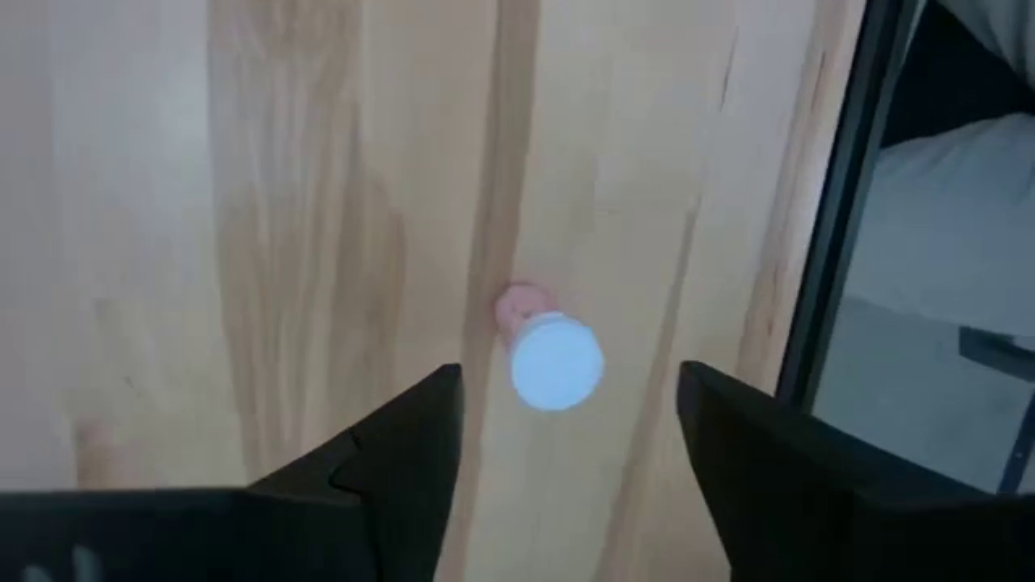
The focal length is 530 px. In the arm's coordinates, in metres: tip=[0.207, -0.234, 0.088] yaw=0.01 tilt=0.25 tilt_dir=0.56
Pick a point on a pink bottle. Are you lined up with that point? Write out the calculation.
Pink bottle: pixel (542, 343)
Going straight down, the gripper lands at: (529, 335)
Gap right in the picture ≈ 0.004 m
Gap up in the picture ≈ -0.002 m
Picture right, in the arm's axes = (cos(yaw), sin(yaw)) = (cos(0.01), sin(0.01)) = (1.000, 0.010)
Picture up, in the arm's axes = (-sin(yaw), cos(yaw)) = (-0.010, 1.000)
Move = gap right × picture right + gap up × picture up = 0.004 × (1.000, 0.010) + (-0.002) × (-0.010, 1.000) = (0.004, -0.002) m
New position = tip + move = (0.207, -0.234) + (0.004, -0.002) = (0.211, -0.236) m
Distance to move = √(0.004² + (-0.002)²) = 0.004 m
Lined up (within 0.02 m)? 0.004 < 0.02, so yes
